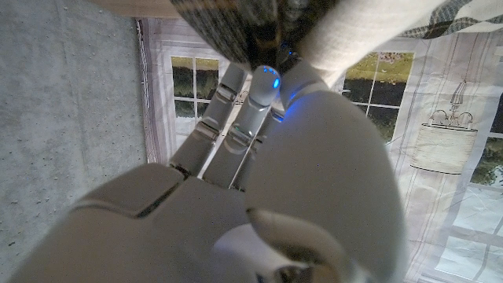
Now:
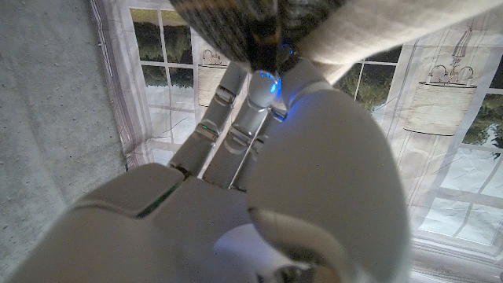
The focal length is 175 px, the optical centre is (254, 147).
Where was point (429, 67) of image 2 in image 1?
[430, 112]
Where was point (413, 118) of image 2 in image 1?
[418, 156]
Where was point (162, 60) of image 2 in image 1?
[192, 96]
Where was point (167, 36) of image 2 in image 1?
[198, 78]
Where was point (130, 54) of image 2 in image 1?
[166, 91]
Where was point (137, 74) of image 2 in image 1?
[169, 106]
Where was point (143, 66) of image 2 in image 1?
[175, 100]
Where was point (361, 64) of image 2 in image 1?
[366, 106]
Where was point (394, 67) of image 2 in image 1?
[397, 110]
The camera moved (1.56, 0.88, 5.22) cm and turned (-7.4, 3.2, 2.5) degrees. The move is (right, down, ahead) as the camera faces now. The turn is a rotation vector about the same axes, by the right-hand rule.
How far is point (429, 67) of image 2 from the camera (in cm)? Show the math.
Same point in image 1: (430, 112)
Lens distortion: small, but non-square pixels can throw off triangulation
Depth by eye ≈ 40.8 cm
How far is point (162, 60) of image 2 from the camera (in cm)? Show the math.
Same point in image 1: (192, 96)
Lens distortion: small, but non-square pixels can throw off triangulation
Depth by eye ≈ 52.3 cm
